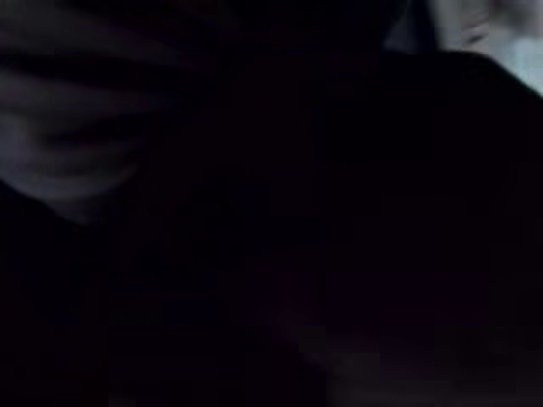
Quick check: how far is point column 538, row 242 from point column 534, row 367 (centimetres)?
3.4 cm
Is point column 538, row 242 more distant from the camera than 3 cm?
Yes
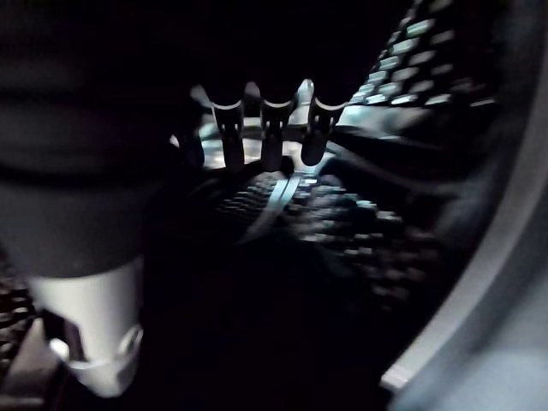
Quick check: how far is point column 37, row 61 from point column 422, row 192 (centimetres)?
14.0 cm
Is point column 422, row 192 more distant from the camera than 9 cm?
Yes
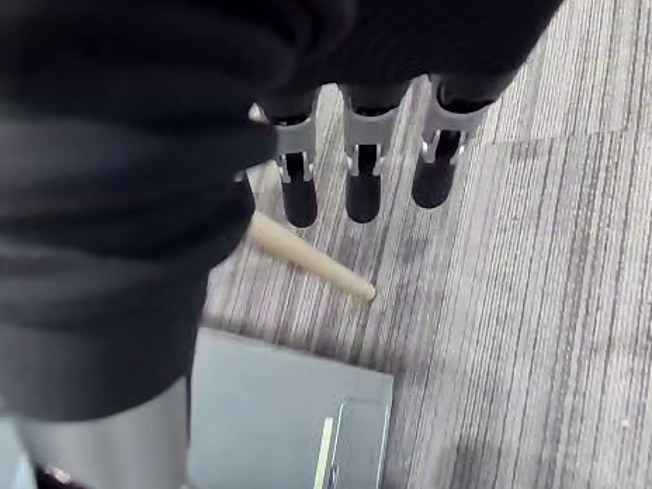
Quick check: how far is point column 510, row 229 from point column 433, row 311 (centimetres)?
11.9 cm
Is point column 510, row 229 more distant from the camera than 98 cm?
No
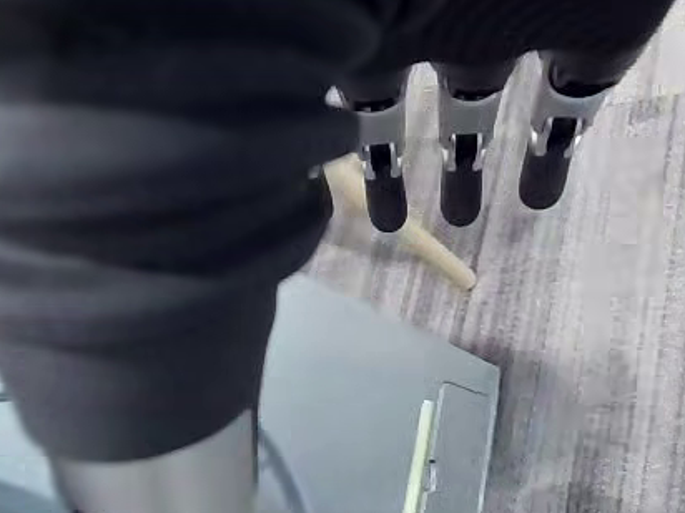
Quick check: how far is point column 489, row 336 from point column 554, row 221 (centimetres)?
13.5 cm
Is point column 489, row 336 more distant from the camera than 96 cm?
No
